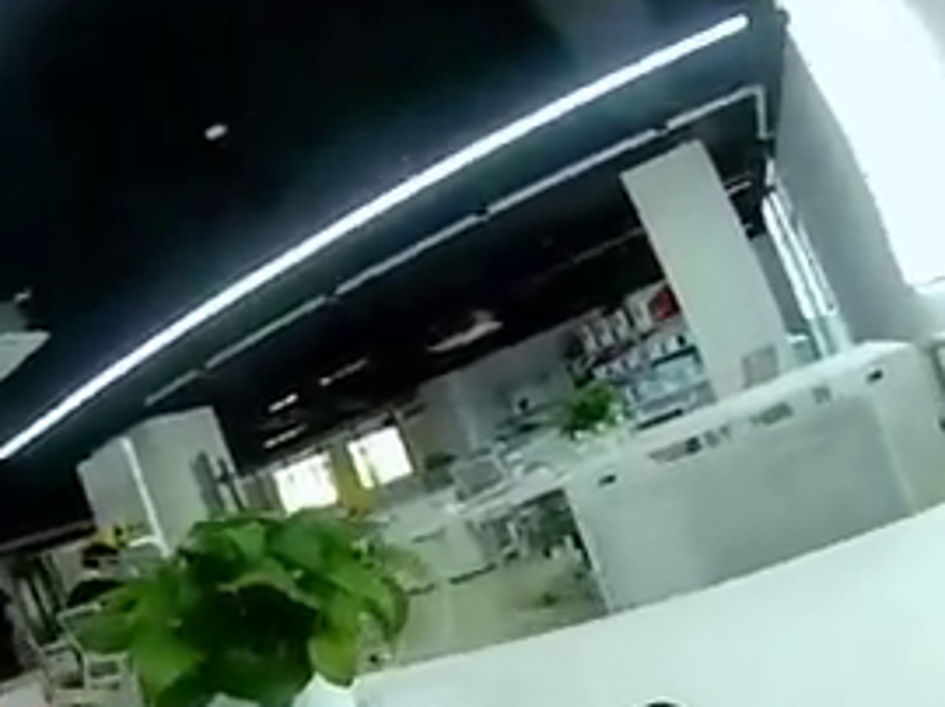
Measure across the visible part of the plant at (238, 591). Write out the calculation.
Real size ≈ 19.2 cm
Opposite edges: (193, 533), (307, 680)
Apparent size = sqrt((307 - 193)^2 + (680 - 533)^2) = 186 px
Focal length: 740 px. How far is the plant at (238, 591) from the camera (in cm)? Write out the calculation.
Distance = focal length * real size / apparent size = 740 * 19.2 / 186 = 76.4 cm
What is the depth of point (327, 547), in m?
0.75
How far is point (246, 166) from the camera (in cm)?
331.7
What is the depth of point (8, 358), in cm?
382.2
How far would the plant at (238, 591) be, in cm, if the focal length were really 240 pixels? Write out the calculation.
Distance = focal length * real size / apparent size = 240 * 19.2 / 186 = 24.8 cm
